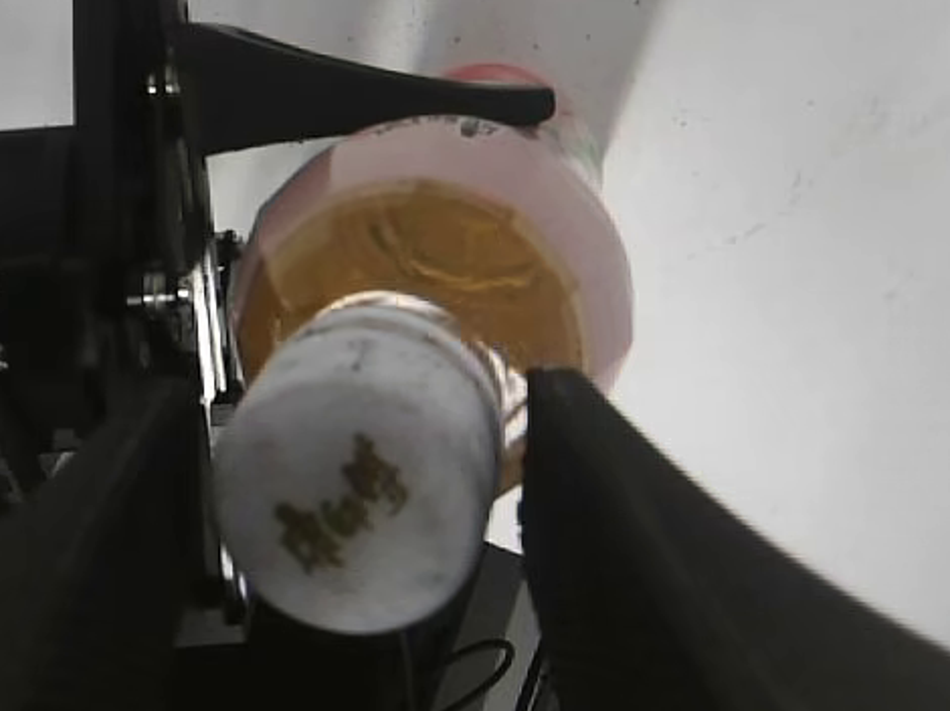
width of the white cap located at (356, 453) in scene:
2.6 cm.
